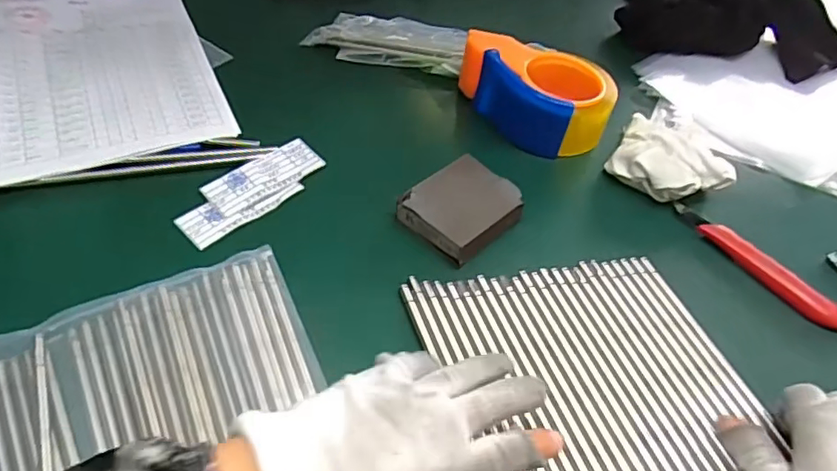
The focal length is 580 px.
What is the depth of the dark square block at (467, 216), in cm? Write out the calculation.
Edge pixels: (424, 238), (503, 177)
True size ≈ 7.9 cm
Size in pixels = √((503 − 424)² + (238 − 177)²) = 100 px
Distance = focal length × true size ÷ size in pixels = 580 × 7.9 ÷ 100 = 45.8 cm
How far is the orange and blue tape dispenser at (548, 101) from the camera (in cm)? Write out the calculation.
Edge pixels: (458, 76), (608, 120)
True size ≈ 14.6 cm
Size in pixels = √((608 − 458)² + (120 − 76)²) = 156 px
Distance = focal length × true size ÷ size in pixels = 580 × 14.6 ÷ 156 = 54.3 cm
